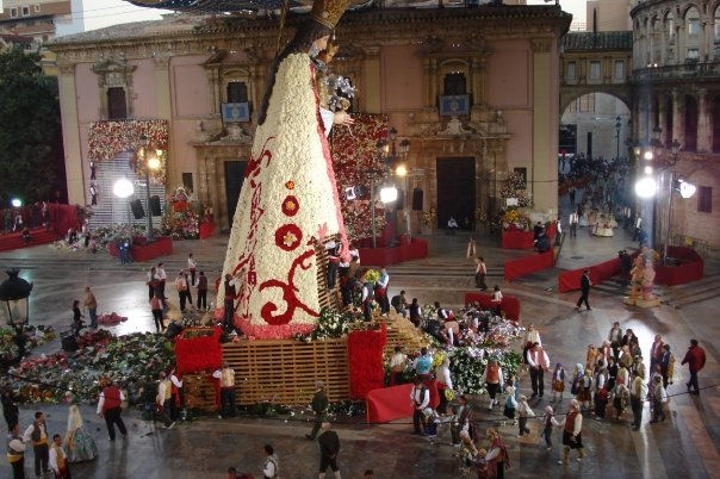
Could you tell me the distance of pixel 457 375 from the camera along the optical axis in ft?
58.4

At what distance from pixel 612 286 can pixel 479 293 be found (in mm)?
5619

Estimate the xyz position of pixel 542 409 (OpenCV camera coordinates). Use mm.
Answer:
(3763, 3494, 16969)

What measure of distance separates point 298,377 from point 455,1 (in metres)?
24.7

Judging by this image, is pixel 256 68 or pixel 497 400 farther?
pixel 256 68

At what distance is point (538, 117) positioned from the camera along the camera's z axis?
33625mm

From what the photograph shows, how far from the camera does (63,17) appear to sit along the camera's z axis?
2009 inches

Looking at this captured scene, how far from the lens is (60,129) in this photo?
42.0 meters

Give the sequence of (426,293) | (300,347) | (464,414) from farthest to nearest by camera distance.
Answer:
(426,293), (300,347), (464,414)

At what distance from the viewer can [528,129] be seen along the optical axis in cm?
3384

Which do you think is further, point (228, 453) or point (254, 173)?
point (254, 173)

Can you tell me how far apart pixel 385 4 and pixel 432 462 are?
2680 centimetres

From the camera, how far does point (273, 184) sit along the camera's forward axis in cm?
1733

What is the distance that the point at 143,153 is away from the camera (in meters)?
33.9

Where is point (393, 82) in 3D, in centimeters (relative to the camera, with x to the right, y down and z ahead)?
(142, -657, 3459)

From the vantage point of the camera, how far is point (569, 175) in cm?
5650

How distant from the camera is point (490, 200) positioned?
34562mm

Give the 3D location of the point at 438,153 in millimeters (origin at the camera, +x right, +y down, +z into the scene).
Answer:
(3280, -3630, 34656)

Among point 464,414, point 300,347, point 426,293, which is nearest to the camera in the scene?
point 464,414

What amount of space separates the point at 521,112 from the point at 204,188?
1442 centimetres

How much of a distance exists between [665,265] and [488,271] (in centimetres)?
591

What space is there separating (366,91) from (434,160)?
13.4 feet

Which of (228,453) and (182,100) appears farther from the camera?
(182,100)
